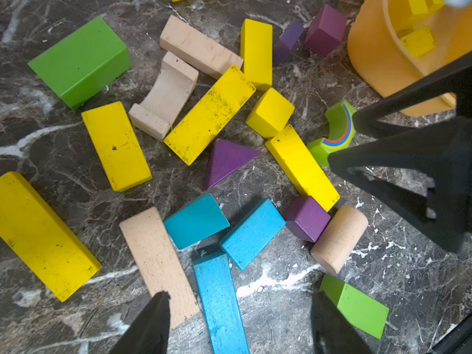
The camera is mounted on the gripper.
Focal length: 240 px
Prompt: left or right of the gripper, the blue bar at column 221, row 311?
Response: left

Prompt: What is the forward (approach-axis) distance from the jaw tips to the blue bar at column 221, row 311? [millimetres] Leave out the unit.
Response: 66

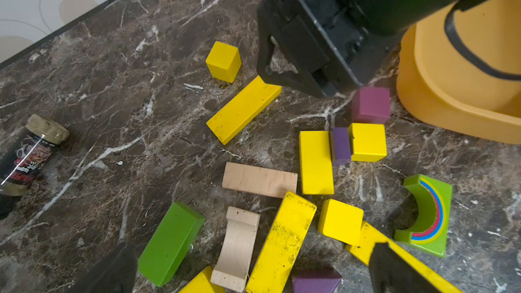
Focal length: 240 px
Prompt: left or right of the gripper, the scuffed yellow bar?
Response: right

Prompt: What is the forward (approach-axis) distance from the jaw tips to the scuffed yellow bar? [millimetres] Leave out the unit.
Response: 78

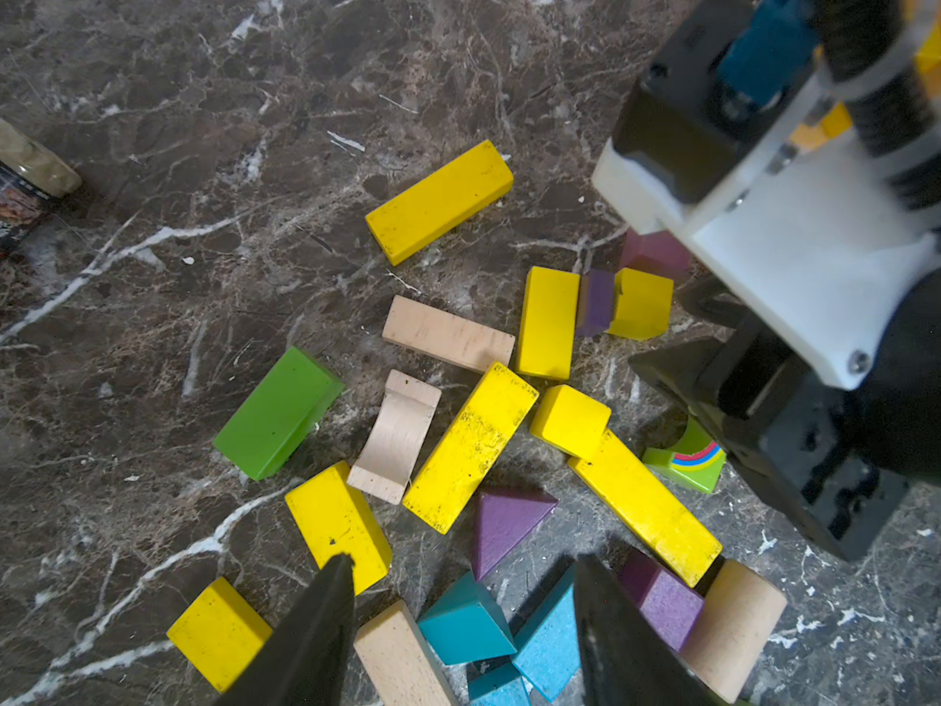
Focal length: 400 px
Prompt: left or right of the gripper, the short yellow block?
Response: left

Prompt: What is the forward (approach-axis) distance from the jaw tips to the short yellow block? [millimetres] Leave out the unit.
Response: 78

